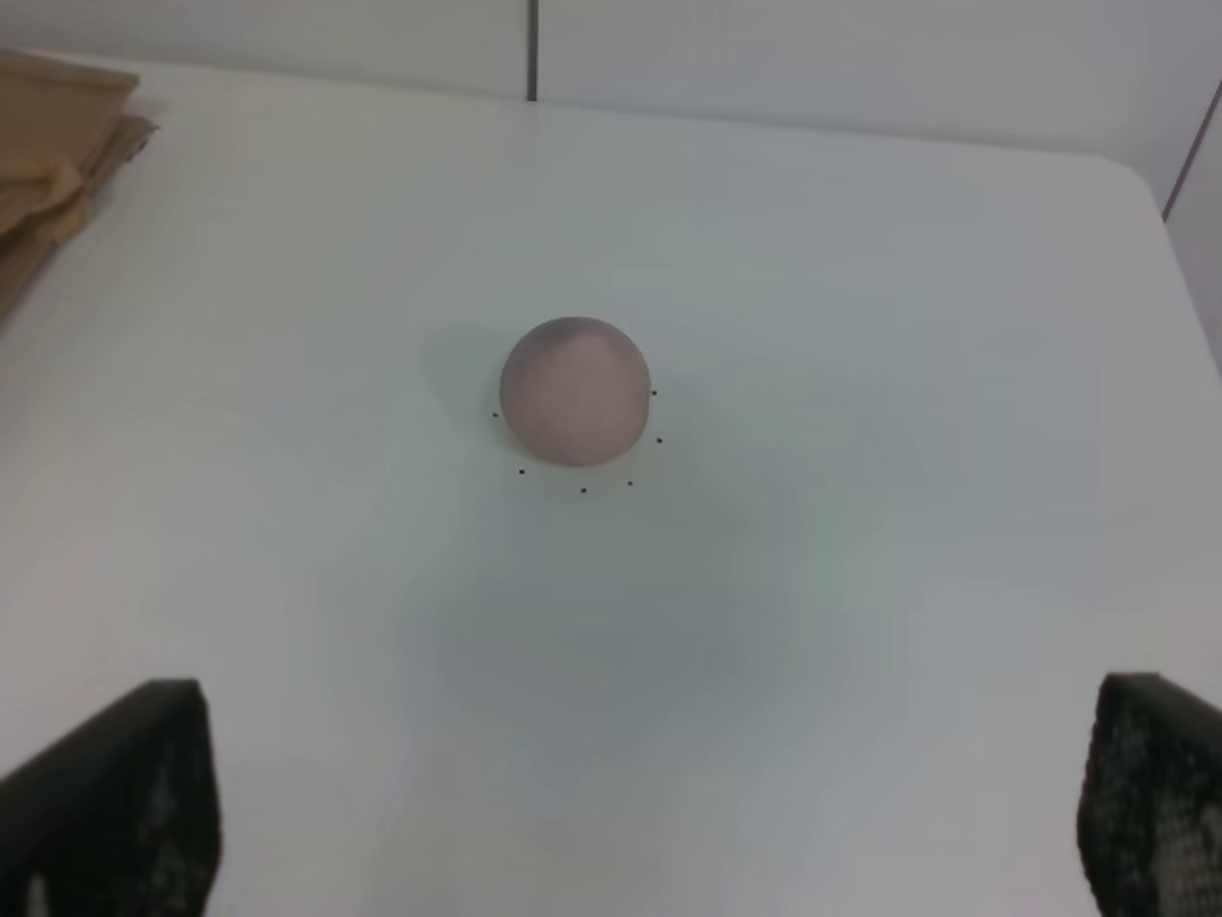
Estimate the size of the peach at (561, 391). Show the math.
True size ≈ 6.6 cm
Edge pixels: (499, 391), (652, 391)
Size in pixels = 652 - 499 = 153 px
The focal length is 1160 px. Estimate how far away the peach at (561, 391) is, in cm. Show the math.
Depth = focal length × true size / size in pixels = 1160 × 6.6 / 153 = 50.0 cm
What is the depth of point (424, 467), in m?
0.511
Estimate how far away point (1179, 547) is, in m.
0.501
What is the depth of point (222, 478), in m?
0.502
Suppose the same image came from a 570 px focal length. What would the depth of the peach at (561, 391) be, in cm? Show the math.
Depth = focal length × true size / size in pixels = 570 × 6.6 / 153 = 24.6 cm
